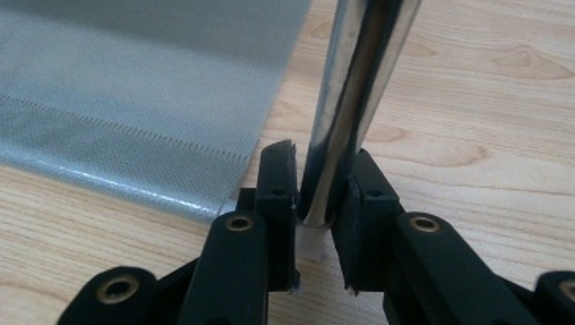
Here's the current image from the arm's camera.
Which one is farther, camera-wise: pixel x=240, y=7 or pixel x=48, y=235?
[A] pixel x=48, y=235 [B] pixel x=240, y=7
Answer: [B] pixel x=240, y=7
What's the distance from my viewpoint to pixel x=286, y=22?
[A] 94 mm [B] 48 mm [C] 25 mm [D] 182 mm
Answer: [D] 182 mm
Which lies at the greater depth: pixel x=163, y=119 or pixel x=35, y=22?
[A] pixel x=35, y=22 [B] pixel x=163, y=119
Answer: [A] pixel x=35, y=22
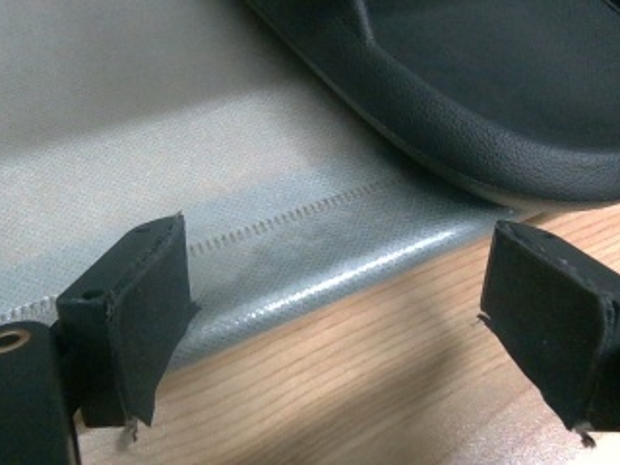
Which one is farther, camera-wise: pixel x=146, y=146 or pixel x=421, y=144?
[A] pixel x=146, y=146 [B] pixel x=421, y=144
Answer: [A] pixel x=146, y=146
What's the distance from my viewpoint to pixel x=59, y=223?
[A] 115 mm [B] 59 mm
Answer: [A] 115 mm
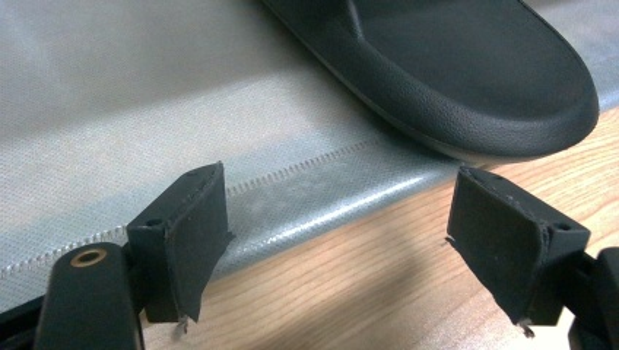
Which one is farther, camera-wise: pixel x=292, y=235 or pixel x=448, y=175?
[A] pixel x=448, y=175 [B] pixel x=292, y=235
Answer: [A] pixel x=448, y=175
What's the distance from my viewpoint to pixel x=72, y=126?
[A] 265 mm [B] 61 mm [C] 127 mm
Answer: [C] 127 mm
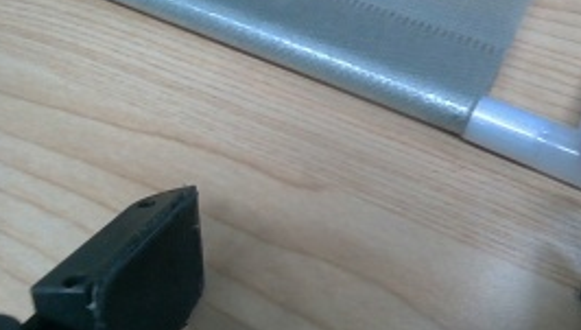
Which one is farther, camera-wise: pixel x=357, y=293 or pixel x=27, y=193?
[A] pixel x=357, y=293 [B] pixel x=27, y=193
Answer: [B] pixel x=27, y=193
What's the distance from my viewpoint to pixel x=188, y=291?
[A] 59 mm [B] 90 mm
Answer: [B] 90 mm
